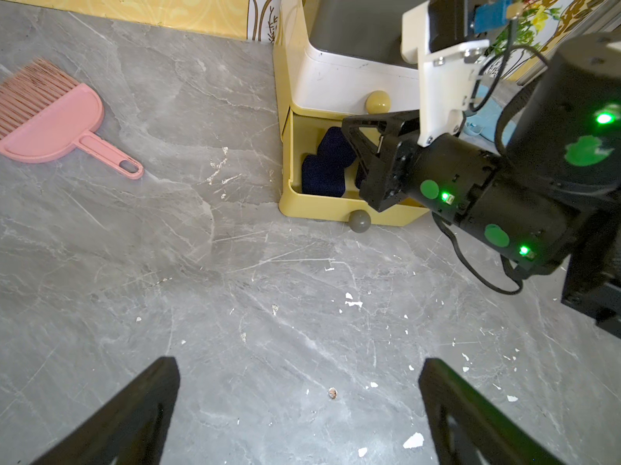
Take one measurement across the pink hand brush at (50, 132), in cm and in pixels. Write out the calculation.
True span: about 11.5 cm
Edges: (33, 163), (80, 83)
Span in the image = sqrt((80 - 33)^2 + (163 - 83)^2) = 93 px
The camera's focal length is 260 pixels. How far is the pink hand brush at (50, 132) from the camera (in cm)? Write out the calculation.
Distance from the camera = focal length * true span / span in the image = 260 * 11.5 / 93 = 32.2 cm
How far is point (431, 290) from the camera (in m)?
0.37
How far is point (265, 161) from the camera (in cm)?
37.8
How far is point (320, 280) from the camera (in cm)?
33.0
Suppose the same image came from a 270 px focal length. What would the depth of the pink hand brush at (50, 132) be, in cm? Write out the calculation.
Distance from the camera = focal length * true span / span in the image = 270 * 11.5 / 93 = 33.4 cm
